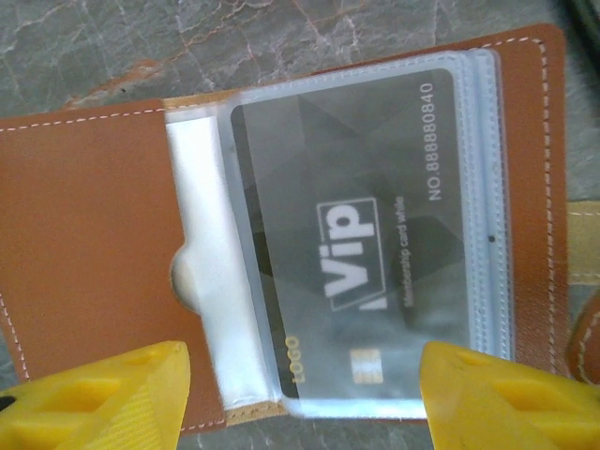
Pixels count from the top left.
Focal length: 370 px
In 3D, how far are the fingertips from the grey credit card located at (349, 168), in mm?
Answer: 49
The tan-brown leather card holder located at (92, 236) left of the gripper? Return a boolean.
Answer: True
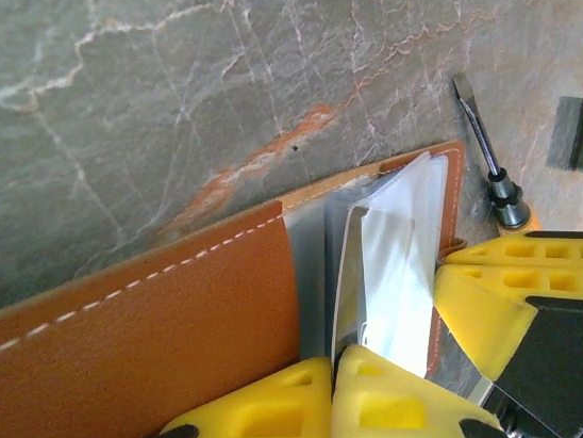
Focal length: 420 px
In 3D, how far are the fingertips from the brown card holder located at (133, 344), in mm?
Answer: 47
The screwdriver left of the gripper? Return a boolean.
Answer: False
